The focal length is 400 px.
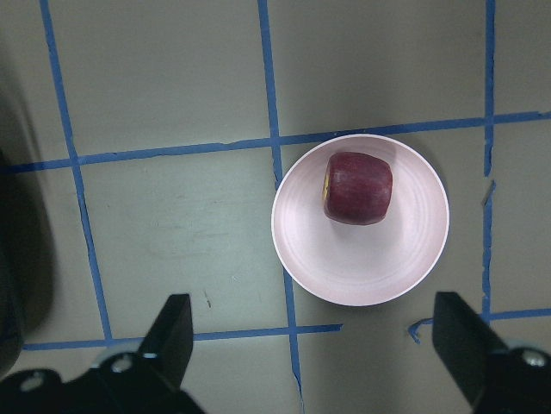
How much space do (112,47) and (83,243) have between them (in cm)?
23.5

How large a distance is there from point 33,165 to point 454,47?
49.8 cm

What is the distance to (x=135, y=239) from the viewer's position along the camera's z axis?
49.2cm

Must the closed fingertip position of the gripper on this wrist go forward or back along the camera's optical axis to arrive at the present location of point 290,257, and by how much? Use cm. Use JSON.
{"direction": "forward", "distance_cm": 31.3}

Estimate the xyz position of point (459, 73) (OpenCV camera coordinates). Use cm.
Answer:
(19.3, -14.3, 43.8)

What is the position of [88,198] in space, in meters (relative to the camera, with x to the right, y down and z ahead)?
(-0.233, -0.008, 0.484)

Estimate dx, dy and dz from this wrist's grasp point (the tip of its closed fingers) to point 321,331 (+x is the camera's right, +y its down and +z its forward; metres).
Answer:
(0.038, 0.120, 0.348)

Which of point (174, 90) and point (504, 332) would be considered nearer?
point (174, 90)

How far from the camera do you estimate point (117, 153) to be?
0.471 metres

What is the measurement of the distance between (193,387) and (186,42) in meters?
0.429

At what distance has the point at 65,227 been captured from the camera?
1.614 feet

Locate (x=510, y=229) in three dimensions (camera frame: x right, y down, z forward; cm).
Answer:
(26.8, 2.8, 47.1)

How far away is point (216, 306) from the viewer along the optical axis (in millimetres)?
506

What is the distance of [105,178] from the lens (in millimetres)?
478

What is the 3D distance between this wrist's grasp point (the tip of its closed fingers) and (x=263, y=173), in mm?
321

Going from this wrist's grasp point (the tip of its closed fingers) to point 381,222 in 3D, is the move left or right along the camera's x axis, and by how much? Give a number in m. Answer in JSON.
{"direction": "right", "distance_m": 0.105}

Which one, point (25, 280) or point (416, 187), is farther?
point (25, 280)

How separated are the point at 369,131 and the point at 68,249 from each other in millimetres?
391

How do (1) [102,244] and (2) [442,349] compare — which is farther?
(1) [102,244]

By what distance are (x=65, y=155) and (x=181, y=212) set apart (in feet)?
0.495

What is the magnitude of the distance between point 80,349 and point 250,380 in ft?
0.744

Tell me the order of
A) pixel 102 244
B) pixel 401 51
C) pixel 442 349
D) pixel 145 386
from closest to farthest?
pixel 145 386 → pixel 442 349 → pixel 401 51 → pixel 102 244

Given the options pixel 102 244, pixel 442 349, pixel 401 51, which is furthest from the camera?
pixel 102 244

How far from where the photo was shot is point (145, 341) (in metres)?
0.111

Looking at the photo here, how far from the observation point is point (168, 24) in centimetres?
44.0

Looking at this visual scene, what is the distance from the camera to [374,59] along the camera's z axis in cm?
43.9

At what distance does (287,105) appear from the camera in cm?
45.3
